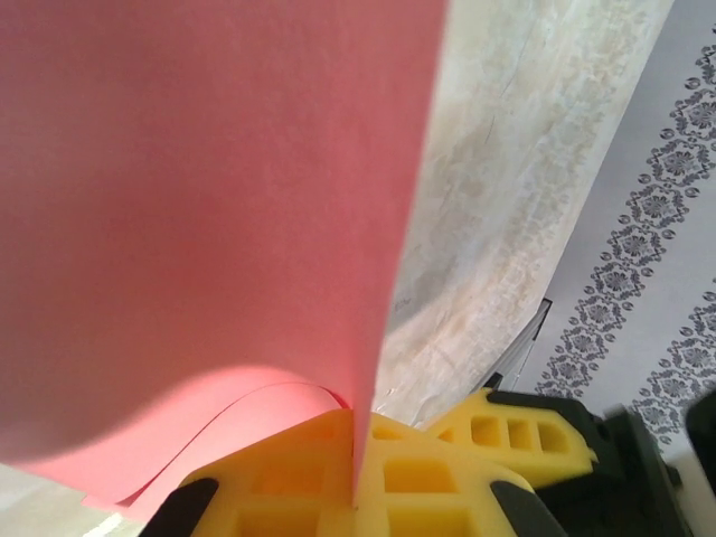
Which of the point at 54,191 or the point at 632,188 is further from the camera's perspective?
the point at 632,188

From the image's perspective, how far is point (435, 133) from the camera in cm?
16.5

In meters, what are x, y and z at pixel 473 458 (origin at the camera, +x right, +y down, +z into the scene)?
(0.020, 0.030, 0.070)

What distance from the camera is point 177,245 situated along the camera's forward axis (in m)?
0.095

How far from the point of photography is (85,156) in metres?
0.073

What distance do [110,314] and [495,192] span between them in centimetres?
21.4

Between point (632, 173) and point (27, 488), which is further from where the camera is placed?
point (632, 173)

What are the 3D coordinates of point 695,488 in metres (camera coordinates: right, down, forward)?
(0.104, 0.065, 0.131)

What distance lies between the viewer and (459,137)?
0.598 feet

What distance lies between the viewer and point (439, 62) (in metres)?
0.145

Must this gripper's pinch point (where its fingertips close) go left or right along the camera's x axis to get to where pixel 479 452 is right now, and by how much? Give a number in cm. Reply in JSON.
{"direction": "right", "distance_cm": 3.7}

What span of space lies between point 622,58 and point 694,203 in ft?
0.999

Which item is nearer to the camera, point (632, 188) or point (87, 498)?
point (87, 498)

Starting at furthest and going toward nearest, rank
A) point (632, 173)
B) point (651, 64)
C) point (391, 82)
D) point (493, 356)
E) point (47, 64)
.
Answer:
point (632, 173), point (651, 64), point (493, 356), point (391, 82), point (47, 64)

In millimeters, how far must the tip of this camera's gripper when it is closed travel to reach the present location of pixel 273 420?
71

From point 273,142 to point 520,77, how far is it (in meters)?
0.156

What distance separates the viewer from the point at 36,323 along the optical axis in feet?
0.256

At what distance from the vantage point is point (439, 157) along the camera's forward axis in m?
0.176

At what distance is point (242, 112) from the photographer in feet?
0.304

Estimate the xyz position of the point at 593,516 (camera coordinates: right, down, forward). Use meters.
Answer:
(0.079, 0.079, 0.142)

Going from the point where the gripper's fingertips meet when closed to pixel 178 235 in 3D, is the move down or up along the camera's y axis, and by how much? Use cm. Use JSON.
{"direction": "up", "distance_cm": 4.2}

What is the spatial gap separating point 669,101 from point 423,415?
1.669 feet

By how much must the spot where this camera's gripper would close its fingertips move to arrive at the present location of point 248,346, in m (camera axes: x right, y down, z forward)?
(-0.031, -0.013, 0.035)

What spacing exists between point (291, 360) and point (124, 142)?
0.309 feet

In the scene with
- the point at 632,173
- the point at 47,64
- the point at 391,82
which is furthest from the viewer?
the point at 632,173

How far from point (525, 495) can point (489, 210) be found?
21.5 cm

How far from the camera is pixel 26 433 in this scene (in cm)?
8.6
